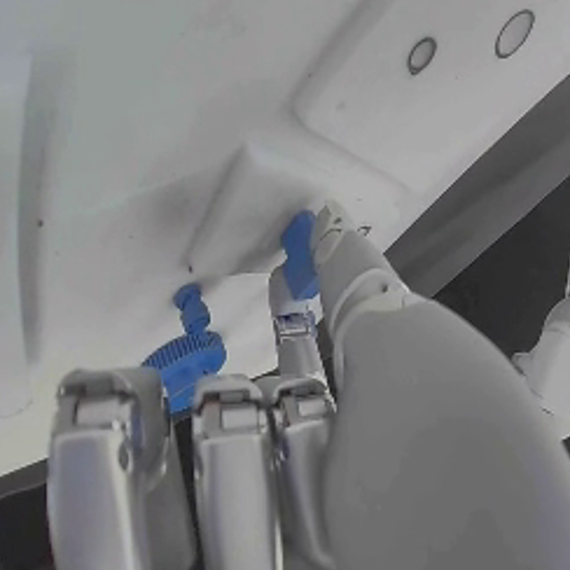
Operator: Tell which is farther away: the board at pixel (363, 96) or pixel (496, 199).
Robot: Pixel (496, 199).
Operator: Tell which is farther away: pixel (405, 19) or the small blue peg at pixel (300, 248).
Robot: The small blue peg at pixel (300, 248).
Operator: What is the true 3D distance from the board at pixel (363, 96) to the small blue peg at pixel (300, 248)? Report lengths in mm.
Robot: Approximately 57 millimetres.
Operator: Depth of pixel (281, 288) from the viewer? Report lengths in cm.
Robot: Approximately 15.1 centimetres.
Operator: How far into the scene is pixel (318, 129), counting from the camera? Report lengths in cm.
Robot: Approximately 11.0 centimetres.
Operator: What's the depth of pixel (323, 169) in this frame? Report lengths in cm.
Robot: Approximately 13.3 centimetres.
